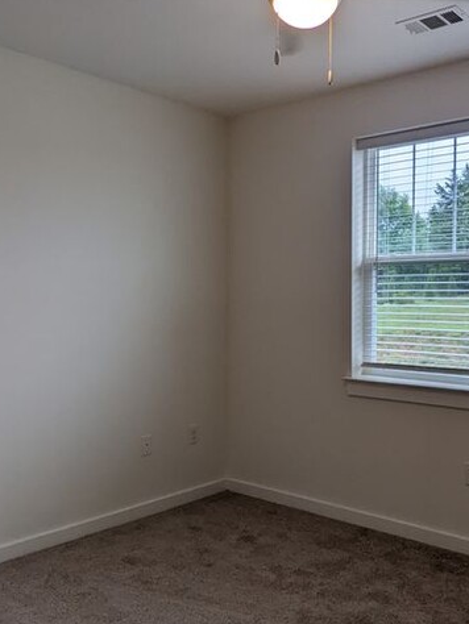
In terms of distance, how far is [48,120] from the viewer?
3486mm

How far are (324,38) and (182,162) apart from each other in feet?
4.58

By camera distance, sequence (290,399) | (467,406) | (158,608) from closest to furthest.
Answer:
(158,608), (467,406), (290,399)

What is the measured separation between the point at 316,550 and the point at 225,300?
1.77m

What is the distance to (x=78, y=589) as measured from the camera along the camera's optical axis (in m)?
3.00

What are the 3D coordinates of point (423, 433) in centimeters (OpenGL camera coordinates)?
(102, -65, -350)

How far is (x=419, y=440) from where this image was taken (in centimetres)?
351

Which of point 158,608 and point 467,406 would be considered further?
point 467,406

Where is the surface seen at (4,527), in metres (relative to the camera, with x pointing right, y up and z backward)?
(-1.14, -1.07, -3.36)

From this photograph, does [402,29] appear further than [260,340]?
No

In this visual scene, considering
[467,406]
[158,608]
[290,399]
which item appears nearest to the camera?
[158,608]

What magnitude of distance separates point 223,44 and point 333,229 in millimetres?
1259

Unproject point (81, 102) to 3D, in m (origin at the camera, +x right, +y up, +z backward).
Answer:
(-0.83, 1.14, -3.62)

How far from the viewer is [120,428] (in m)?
3.88

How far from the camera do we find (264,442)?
14.1ft

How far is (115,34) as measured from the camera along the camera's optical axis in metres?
3.09

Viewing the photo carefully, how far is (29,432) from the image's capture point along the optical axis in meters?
3.46

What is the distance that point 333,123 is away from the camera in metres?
3.87

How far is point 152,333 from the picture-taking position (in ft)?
13.3

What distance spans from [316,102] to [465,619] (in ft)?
9.41

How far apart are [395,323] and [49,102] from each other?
87.2 inches

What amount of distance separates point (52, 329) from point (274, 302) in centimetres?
139
